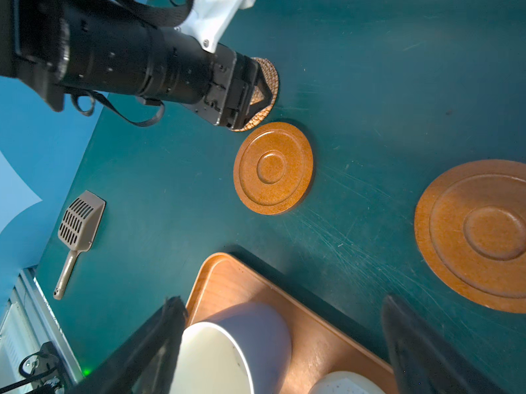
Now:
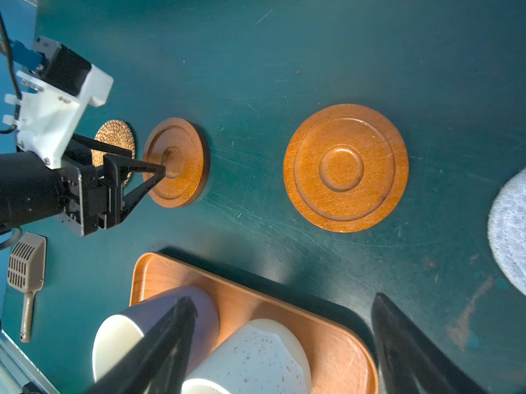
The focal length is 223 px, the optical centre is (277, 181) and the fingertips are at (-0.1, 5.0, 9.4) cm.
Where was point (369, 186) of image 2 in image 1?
out of view
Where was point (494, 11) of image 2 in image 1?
out of view
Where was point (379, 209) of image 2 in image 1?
out of view
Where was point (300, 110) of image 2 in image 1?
[444, 153]
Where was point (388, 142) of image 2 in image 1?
out of view
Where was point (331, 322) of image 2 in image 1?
out of view
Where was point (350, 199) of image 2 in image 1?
[504, 271]
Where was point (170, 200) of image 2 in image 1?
[261, 206]
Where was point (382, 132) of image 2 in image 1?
out of view
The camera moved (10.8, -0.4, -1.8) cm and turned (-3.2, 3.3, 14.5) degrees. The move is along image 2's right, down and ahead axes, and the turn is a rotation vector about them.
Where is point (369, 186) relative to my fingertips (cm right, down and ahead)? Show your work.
Same point in image 1: out of view, so can't triangulate
Depth ≈ 19.6 cm
Right of the camera = (x - centre x) * depth / focal length = (369 - 277) * 19.6 / 223 = 8.1 cm
Down from the camera = (y - centre y) * depth / focal length = (186 - 181) * 19.6 / 223 = 0.4 cm
Offset = (right, down, depth) - fingertips = (8.1, 0.4, 19.6) - (-0.1, 5.0, 9.4) = (8.2, -4.6, 10.2) cm
If I closed now, would that point be between the fingertips? no
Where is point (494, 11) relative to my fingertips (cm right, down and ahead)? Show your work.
Same point in image 1: out of view, so can't triangulate
Depth ≈ 17.1 cm
Right of the camera ≈ 16.8 cm
Down from the camera ≈ -12.3 cm
Offset = (right, down, depth) - fingertips = (16.8, -12.3, 17.1) - (-0.1, 5.0, 9.4) = (16.9, -17.3, 7.7) cm
If I closed now, would that point be between the fingertips? no
